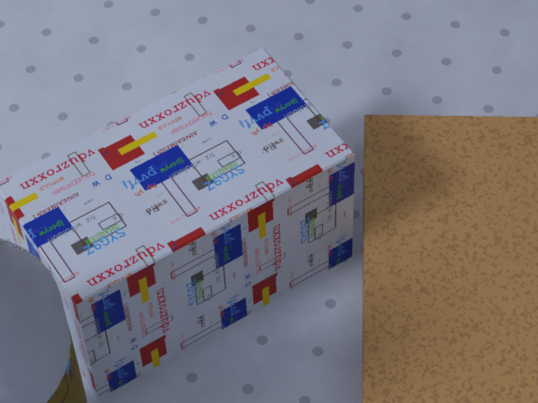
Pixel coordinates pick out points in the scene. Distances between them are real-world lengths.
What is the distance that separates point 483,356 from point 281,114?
13.0 cm

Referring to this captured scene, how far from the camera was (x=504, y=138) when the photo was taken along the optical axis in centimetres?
72.7

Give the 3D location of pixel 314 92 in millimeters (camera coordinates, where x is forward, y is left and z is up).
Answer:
(773, -22, 52)

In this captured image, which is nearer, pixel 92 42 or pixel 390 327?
pixel 390 327

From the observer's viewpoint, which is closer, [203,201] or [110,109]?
[203,201]

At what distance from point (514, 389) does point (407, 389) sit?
4.3cm

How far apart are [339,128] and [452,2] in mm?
98

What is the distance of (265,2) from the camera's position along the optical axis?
80.7 centimetres

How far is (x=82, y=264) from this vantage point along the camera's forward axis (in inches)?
24.64

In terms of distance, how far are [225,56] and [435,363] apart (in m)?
0.207

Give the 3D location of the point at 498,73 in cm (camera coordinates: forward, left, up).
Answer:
(77.6, -11.1, 6.2)

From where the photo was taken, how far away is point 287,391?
67.9 centimetres

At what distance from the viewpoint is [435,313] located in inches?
26.55

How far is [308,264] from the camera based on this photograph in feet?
2.292

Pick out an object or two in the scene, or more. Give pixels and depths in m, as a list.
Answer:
- box [186, 216]: 0.638 m

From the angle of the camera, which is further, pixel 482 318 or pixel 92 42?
pixel 92 42

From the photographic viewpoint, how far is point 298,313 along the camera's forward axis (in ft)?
2.299

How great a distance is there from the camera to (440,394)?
65.2 centimetres
